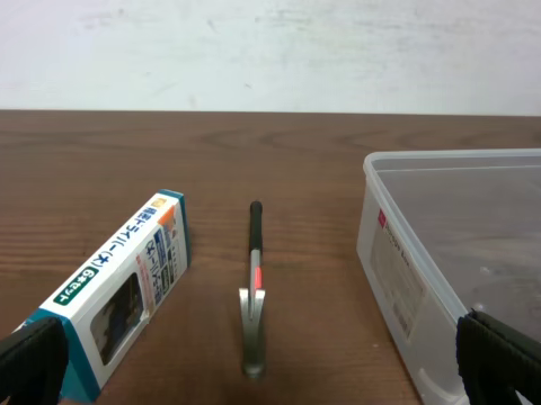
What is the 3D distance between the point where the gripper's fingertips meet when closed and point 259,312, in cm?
14.2

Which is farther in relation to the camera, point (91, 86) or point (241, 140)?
point (91, 86)

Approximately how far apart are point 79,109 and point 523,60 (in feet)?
2.351

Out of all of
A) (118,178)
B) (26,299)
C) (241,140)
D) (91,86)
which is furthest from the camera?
(91,86)

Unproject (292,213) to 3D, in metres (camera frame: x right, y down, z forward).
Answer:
(0.024, 0.012, 0.399)

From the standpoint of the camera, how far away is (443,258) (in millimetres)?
348

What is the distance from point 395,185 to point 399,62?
0.344 metres

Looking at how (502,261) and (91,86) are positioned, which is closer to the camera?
(502,261)

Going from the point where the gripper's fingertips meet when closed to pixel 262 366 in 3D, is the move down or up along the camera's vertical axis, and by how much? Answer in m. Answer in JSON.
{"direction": "down", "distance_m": 0.080}

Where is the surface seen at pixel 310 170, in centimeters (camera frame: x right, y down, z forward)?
(5.1, -4.1, 47.1)

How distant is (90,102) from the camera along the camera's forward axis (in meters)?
0.584

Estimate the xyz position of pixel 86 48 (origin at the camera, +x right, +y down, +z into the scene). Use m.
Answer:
(-0.269, -0.225, 0.535)

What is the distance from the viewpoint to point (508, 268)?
1.115ft

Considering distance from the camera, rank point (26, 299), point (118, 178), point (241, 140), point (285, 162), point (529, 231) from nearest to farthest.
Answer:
point (26, 299)
point (529, 231)
point (118, 178)
point (285, 162)
point (241, 140)

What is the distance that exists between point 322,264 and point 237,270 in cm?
7.9

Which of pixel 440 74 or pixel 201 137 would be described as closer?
pixel 201 137

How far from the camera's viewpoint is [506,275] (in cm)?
33.3

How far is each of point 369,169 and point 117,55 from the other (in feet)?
1.447

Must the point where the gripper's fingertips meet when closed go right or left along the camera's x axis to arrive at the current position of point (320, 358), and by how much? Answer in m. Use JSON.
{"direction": "right", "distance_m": 0.036}

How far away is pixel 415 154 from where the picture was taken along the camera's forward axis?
0.997ft

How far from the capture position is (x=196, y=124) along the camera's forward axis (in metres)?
0.563

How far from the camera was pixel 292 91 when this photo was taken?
1.933 feet

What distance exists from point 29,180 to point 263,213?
276 millimetres

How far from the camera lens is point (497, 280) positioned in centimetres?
32.7

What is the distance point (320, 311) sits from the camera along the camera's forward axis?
29.7cm

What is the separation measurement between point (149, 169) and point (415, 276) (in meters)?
0.347

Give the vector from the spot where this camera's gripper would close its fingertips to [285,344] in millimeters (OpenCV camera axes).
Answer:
(11, 72, 176)
